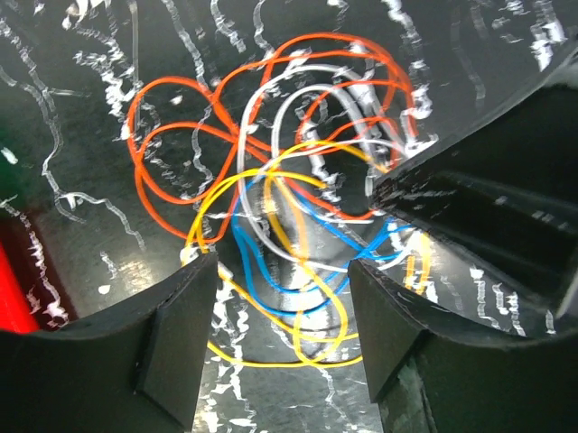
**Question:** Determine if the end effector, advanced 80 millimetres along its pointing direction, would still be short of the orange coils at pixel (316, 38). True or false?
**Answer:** true

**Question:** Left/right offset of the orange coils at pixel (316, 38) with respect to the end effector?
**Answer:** right by 1.8 centimetres

